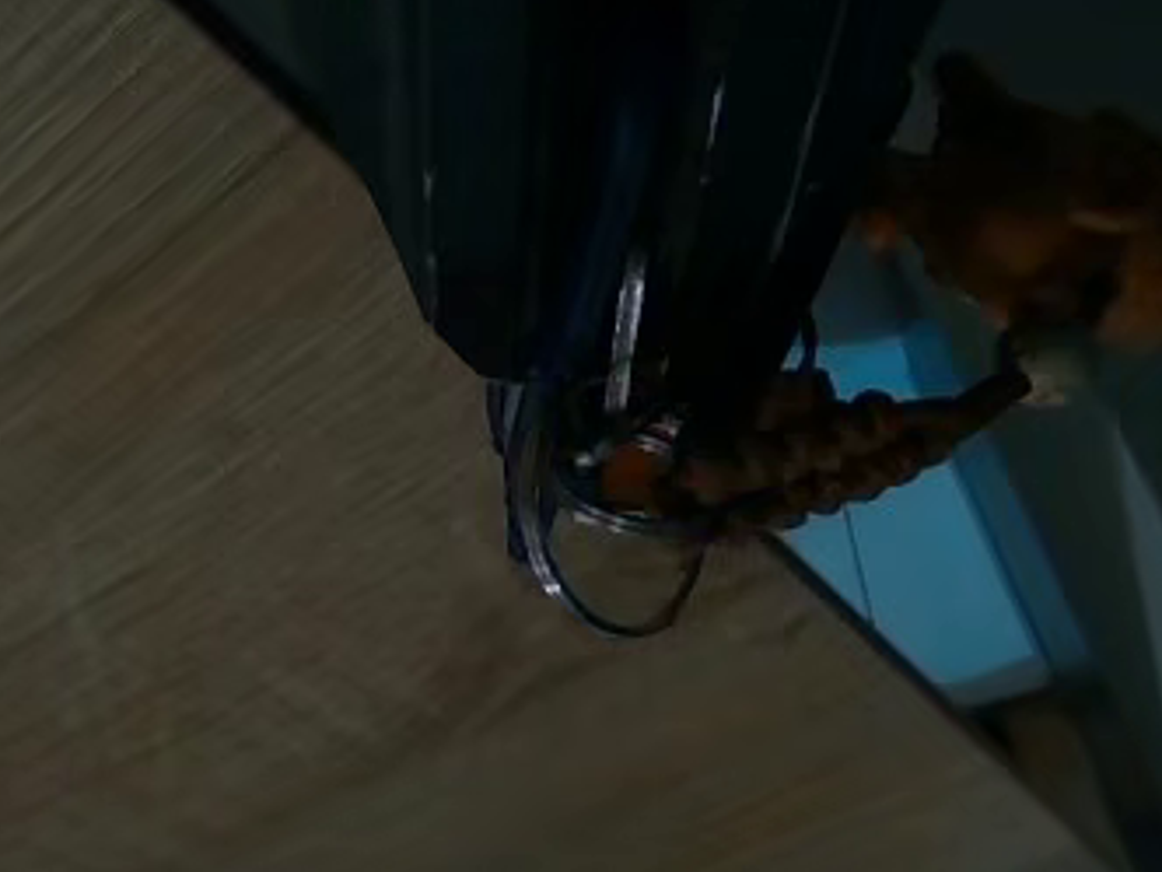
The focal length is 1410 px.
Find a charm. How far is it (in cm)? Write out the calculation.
Location: (1062, 225)
Endpoints: (994, 323), (1114, 113)
Apparent size = sqrt((1114 - 994)^2 + (323 - 113)^2) = 242 px
Physical size ≈ 1.6 cm
Distance from the camera = focal length * physical size / apparent size = 1410 * 1.6 / 242 = 9.3 cm
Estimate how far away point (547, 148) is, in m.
0.073
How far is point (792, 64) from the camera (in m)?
0.068
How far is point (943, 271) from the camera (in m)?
0.097
